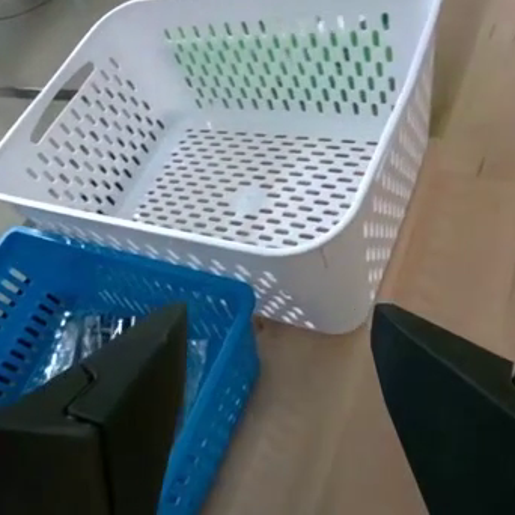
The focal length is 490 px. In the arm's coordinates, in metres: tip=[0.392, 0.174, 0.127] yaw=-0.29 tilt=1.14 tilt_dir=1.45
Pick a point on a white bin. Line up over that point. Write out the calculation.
White bin: pixel (223, 161)
Spot straight below the gripper: (363, 482)
Gap right in the image: about -0.049 m
Gap up in the image: about 0.187 m
Image right, in the arm's axes = (cos(yaw), sin(yaw)) = (cos(-0.29), sin(-0.29)) = (0.958, -0.286)
Image up, in the arm's axes = (-sin(yaw), cos(yaw)) = (0.286, 0.958)
Move = gap right * image right + gap up * image up = -0.049 * (0.958, -0.286) + 0.187 * (0.286, 0.958) = (0.007, 0.193) m
Target = tip + move = (0.392, 0.174) + (0.007, 0.193) = (0.399, 0.367) m
Distance to move = sqrt(0.007^2 + 0.193^2) = 0.193 m
Lined up to begin with (within 0.02 m)? 0.193 >= 0.02, so no
